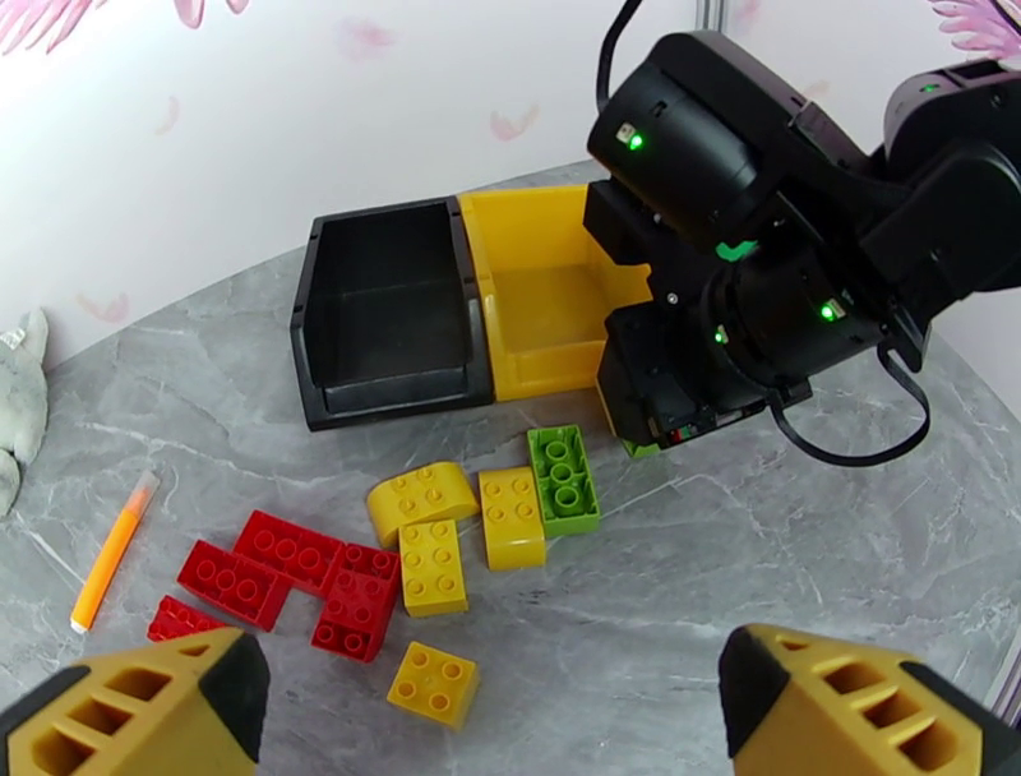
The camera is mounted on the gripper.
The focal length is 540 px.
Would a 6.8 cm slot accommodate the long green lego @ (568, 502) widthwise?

Yes

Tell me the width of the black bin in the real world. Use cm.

11.8 cm

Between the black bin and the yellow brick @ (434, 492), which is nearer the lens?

The yellow brick

